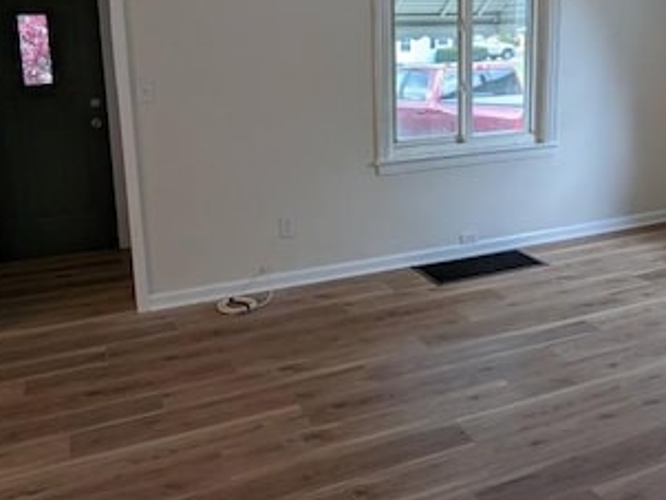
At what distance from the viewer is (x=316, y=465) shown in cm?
259

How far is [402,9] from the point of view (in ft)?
13.8

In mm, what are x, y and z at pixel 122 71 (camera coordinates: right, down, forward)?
(-1161, -998, 3608)

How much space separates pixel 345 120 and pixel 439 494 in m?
2.44

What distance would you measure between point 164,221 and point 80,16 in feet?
6.41

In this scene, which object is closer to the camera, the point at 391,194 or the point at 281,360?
the point at 281,360

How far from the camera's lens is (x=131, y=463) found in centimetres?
266

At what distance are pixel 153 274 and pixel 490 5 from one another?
287cm

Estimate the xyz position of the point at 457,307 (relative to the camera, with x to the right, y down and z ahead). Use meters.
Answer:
(0.73, 0.31, 3.90)

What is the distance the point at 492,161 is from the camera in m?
4.63

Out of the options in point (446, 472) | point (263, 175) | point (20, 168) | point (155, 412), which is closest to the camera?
point (446, 472)

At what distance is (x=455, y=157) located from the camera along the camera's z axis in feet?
14.8

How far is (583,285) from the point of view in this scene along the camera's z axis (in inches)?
162

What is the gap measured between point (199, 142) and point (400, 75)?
1.42 m

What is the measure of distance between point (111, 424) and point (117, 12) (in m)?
2.11

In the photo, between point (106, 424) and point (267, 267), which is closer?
point (106, 424)

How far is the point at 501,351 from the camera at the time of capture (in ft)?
11.1

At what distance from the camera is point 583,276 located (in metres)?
4.26

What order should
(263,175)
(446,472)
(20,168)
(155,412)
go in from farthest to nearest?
(20,168) > (263,175) > (155,412) > (446,472)

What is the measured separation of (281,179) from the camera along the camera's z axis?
4.11m

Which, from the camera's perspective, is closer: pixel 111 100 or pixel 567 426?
pixel 567 426

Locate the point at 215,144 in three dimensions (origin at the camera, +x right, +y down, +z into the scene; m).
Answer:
(-0.70, -0.64, 3.90)

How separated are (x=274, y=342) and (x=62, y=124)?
261cm
